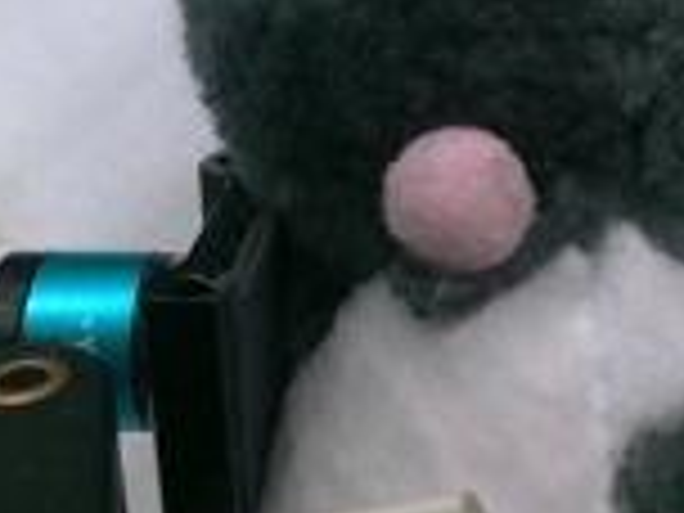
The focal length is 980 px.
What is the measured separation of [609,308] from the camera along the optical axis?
0.225ft

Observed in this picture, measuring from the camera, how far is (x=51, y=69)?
194 millimetres

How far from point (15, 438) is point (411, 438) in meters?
0.027

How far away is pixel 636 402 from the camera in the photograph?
0.069m

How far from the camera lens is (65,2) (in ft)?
0.645

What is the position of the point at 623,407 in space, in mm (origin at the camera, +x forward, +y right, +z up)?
(69, 20, -11)

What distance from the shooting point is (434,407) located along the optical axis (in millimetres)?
73

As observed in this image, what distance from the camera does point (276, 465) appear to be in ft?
0.277

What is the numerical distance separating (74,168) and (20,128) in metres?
0.014

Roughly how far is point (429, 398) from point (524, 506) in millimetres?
10

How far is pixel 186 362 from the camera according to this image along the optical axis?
0.253 feet

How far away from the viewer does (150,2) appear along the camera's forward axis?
195mm

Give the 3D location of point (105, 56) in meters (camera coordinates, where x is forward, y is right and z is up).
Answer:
(0.194, -0.046, 0.040)

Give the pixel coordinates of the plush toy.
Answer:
(528, 6)

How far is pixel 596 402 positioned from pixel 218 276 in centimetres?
3.0
